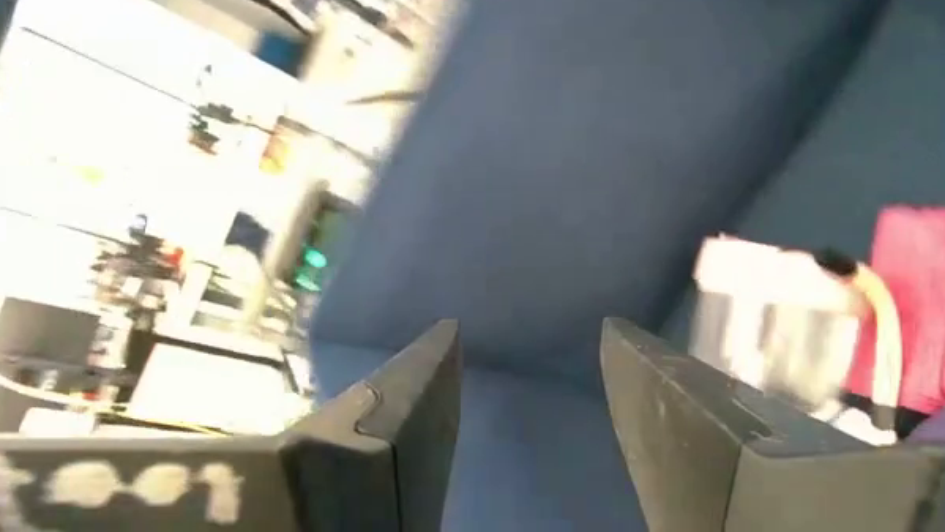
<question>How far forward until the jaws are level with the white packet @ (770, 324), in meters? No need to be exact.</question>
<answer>0.16m</answer>
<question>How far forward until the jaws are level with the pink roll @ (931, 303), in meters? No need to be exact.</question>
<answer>0.14m</answer>
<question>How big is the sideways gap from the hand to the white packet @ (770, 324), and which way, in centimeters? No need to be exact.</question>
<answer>Right: 15cm</answer>
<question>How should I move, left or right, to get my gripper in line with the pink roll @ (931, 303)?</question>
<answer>Right</answer>
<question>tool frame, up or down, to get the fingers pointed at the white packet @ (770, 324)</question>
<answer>Down</answer>
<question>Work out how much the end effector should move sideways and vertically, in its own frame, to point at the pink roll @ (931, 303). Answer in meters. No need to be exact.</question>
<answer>Right: 0.22m; down: 0.06m</answer>
